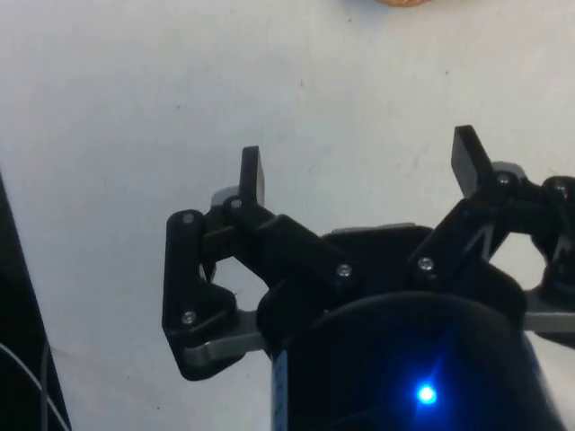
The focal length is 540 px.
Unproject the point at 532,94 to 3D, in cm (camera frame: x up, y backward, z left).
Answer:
(11.4, -48.3, -21.3)

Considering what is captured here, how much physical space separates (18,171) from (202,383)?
1.062 feet

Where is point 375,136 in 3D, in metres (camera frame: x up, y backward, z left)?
(0.082, -0.508, -0.080)

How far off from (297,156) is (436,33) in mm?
160

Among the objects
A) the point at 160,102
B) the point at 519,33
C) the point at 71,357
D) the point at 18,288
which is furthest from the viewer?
the point at 71,357

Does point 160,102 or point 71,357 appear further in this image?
point 71,357

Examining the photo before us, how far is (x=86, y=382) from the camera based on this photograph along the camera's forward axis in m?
0.682

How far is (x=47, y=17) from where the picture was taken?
466 mm

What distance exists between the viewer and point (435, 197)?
0.537 metres

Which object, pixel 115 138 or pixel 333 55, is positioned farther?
pixel 115 138

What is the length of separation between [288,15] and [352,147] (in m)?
0.131

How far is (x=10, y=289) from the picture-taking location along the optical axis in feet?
2.014

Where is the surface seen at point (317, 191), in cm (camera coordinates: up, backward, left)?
(3.3, -53.9, -2.8)

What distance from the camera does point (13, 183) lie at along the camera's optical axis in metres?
0.547

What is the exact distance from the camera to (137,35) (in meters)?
0.471

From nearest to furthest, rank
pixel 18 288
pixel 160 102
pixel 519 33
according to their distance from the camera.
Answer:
pixel 519 33 < pixel 160 102 < pixel 18 288

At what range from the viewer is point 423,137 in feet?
1.662

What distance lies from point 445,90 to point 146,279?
0.363 meters

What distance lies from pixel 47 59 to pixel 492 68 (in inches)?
15.25

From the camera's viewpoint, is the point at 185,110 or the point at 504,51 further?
the point at 185,110

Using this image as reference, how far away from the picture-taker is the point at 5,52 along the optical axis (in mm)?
482

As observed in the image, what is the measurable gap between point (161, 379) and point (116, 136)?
315 mm

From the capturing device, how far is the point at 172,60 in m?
0.480
